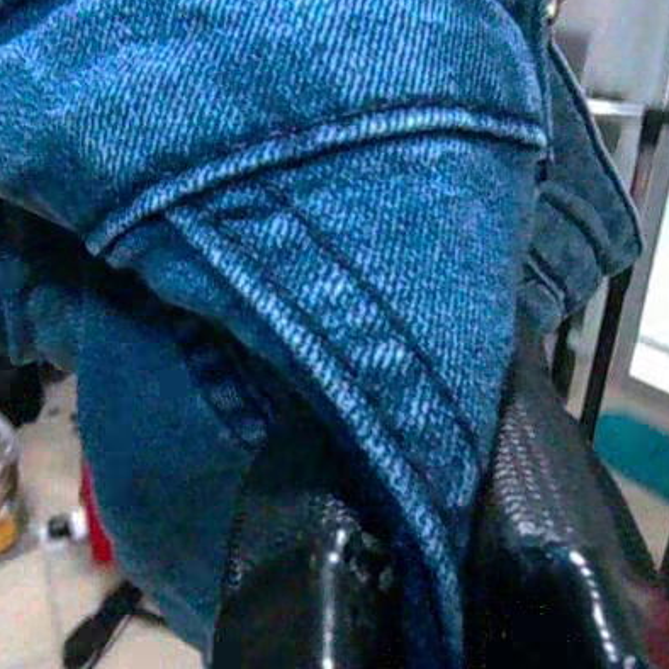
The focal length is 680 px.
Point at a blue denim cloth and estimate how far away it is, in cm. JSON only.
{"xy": [235, 160], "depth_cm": 6.7}
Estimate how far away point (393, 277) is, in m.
0.062
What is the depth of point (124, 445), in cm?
10.4
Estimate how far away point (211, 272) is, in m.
0.066
